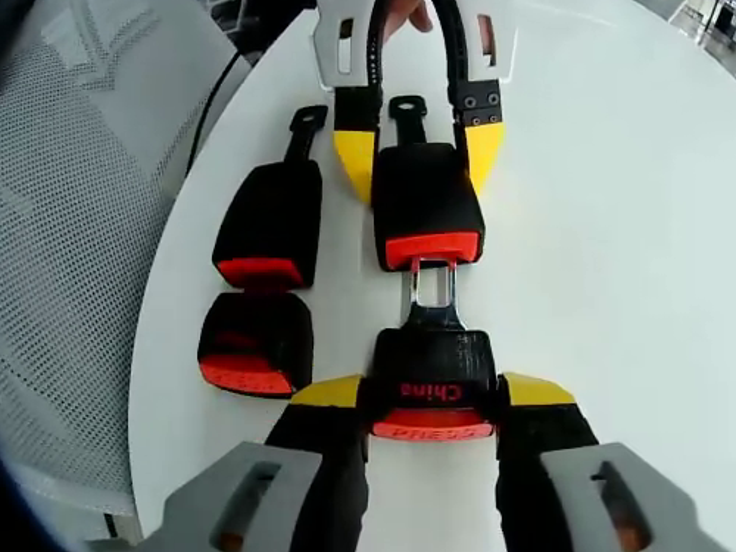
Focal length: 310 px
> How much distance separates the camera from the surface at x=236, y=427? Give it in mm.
The surface at x=236, y=427 sits about 131 millimetres away.
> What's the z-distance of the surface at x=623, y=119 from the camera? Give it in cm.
I'd estimate 19 centimetres.
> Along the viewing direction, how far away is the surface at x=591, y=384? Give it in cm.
About 12 centimetres from the camera.
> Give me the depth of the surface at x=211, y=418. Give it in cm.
13 centimetres or so.
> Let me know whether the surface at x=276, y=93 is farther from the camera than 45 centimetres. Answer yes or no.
no
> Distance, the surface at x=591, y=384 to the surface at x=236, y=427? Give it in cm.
That's roughly 17 centimetres.
